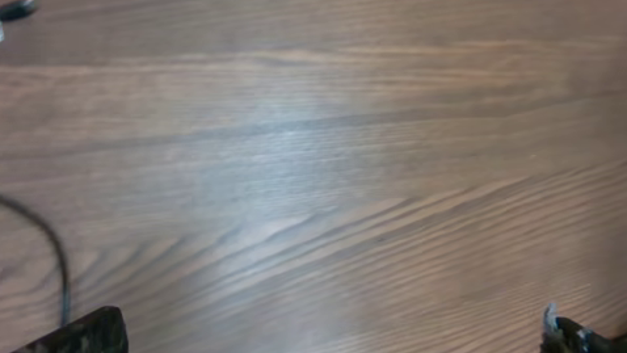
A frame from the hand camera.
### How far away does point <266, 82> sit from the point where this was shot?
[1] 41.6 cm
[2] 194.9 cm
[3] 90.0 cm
1

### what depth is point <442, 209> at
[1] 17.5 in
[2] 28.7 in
1

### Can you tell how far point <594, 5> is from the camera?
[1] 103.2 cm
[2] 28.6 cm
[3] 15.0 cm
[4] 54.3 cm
4

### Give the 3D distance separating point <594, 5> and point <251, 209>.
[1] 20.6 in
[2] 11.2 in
1

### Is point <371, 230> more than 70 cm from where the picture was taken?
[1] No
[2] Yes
1

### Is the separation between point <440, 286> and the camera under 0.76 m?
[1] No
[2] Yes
2

